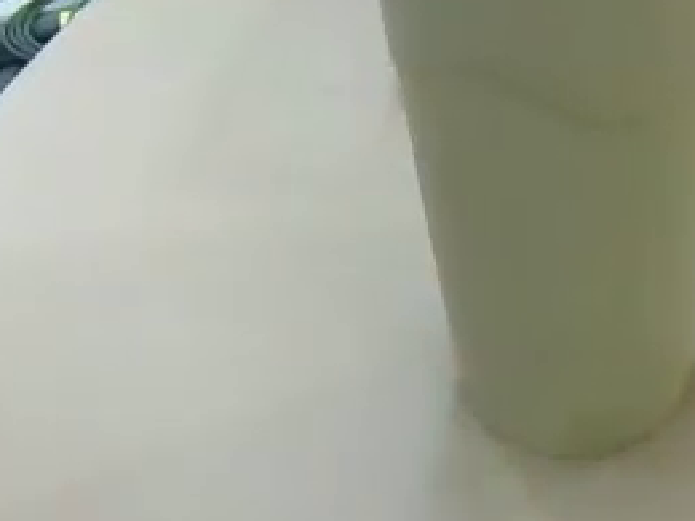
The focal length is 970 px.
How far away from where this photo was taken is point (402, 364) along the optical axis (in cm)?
28.5

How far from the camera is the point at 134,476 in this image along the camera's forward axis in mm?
267

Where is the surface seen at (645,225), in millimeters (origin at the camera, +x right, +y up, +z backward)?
(62, 8, -196)

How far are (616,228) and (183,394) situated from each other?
0.149 meters

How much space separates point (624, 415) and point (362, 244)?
0.125m

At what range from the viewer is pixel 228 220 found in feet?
1.180

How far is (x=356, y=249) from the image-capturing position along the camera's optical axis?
332 millimetres

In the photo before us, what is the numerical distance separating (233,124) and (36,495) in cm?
19.8

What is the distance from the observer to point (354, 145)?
0.387 m

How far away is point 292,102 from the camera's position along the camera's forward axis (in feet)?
1.389

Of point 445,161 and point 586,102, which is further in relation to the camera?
point 445,161

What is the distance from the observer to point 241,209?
363 mm

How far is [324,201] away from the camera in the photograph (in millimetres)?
358

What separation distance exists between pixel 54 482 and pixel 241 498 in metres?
0.059

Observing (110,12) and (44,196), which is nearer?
(44,196)

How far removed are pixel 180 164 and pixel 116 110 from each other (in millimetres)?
71

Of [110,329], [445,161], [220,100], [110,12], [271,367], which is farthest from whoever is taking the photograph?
[110,12]

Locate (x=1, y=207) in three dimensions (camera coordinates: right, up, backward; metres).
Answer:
(-0.147, 0.023, -0.397)

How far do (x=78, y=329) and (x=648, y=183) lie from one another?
0.206 metres

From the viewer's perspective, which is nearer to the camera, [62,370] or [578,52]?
[578,52]

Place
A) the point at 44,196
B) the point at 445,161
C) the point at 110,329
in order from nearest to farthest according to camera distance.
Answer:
the point at 445,161, the point at 110,329, the point at 44,196

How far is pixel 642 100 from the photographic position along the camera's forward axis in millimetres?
174

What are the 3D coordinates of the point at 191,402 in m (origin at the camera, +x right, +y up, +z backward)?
(-0.047, -0.041, -0.287)
